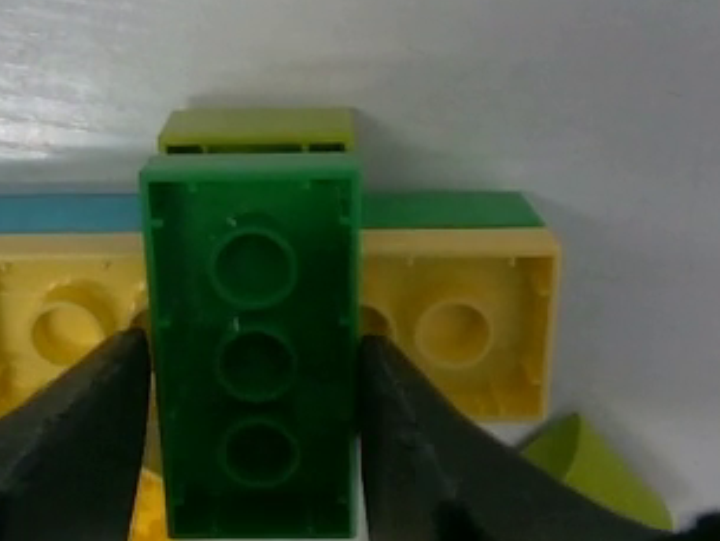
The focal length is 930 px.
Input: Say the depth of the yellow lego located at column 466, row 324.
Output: The yellow lego located at column 466, row 324 has a depth from the camera of 16.5 cm.
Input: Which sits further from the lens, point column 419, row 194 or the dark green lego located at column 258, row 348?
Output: Of the dark green lego located at column 258, row 348 and point column 419, row 194, the more remote from the camera is point column 419, row 194.
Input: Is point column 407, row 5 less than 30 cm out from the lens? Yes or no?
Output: Yes.
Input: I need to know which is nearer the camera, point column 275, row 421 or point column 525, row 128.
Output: In the comparison between point column 275, row 421 and point column 525, row 128, the closer to the camera is point column 275, row 421.
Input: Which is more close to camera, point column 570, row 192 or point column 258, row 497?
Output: Weighing point column 570, row 192 against point column 258, row 497 for camera distance, the nearer is point column 258, row 497.
